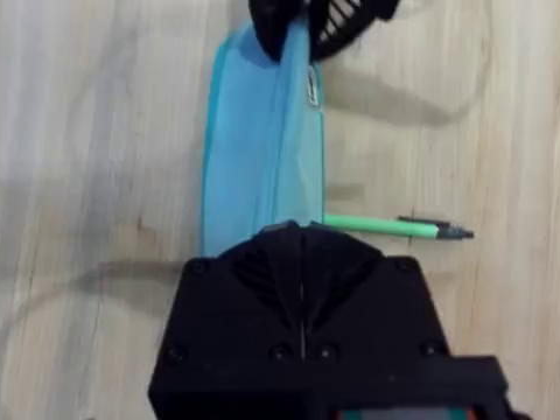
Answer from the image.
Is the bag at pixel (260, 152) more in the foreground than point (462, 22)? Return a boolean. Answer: True
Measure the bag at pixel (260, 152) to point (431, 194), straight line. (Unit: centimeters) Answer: 17.0 centimeters.
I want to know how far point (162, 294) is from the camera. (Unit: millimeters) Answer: 307 millimeters.
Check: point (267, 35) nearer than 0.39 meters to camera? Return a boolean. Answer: True
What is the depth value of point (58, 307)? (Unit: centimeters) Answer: 29.4 centimeters.
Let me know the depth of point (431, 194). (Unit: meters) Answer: 0.353 meters.
